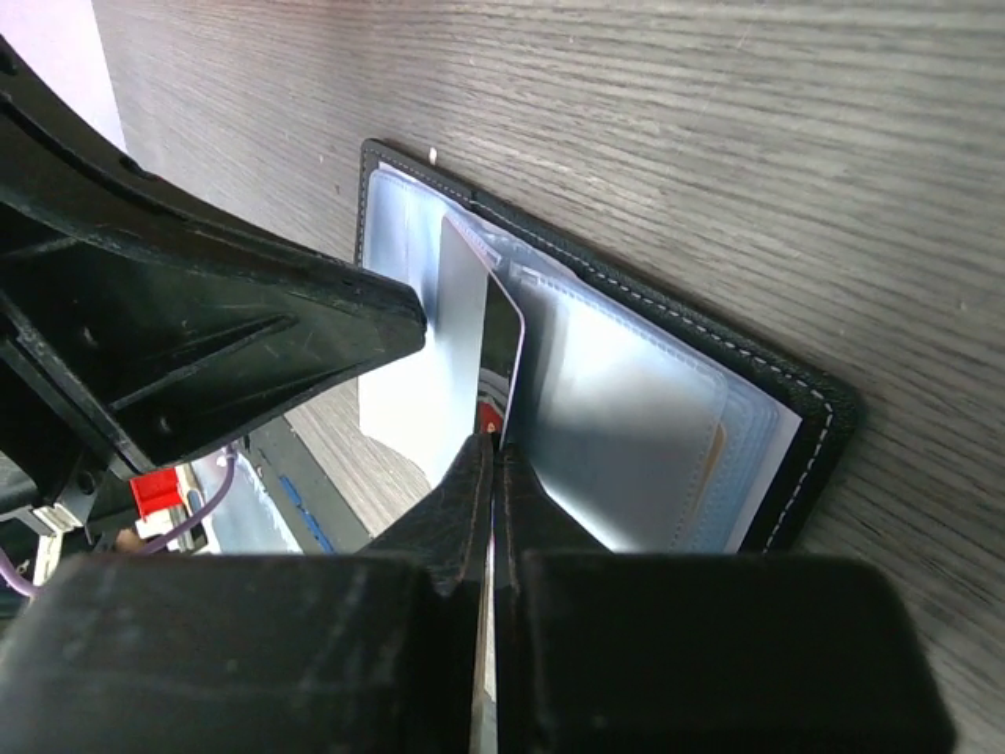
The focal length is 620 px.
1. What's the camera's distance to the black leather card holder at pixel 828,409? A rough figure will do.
92 mm
